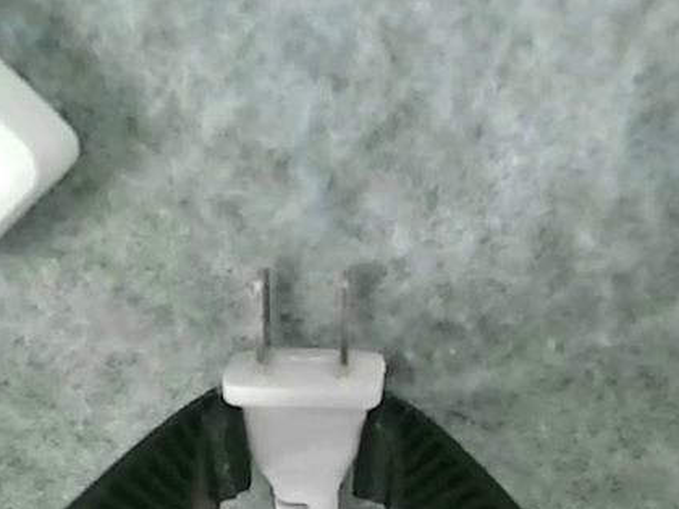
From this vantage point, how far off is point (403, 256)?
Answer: Depth: 4.6 inches.
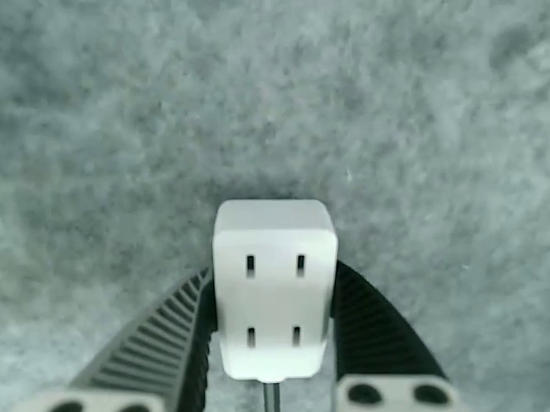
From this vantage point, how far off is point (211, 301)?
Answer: Depth: 4.5 inches.
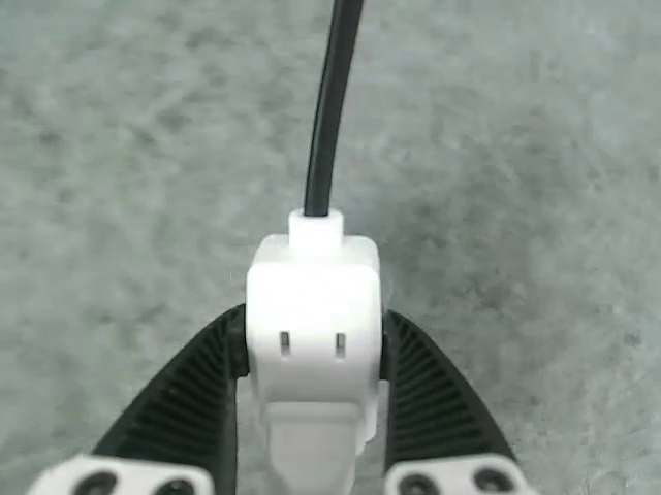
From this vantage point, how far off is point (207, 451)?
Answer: Depth: 3.2 inches.
